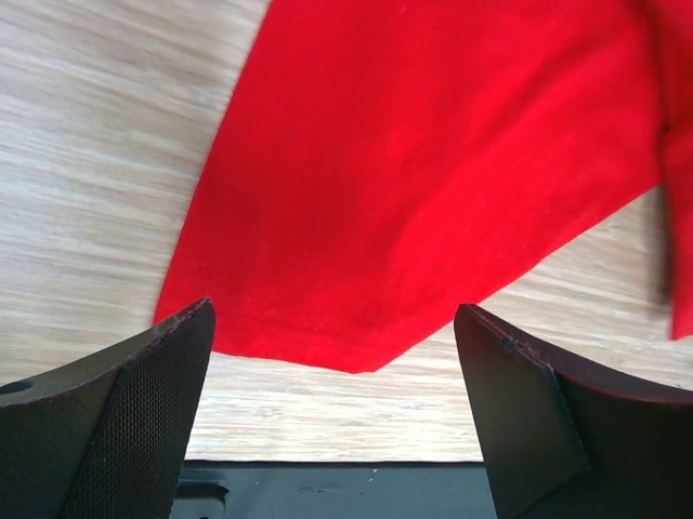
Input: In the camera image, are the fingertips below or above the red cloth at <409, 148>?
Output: In the camera image, the fingertips are below the red cloth at <409, 148>.
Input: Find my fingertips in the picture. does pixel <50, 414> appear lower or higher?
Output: Pixel <50, 414> is lower in the picture.
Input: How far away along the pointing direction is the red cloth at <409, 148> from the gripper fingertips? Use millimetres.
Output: I'd say 80 millimetres.
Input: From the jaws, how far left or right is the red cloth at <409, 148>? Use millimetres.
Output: Estimate: 32 millimetres right.
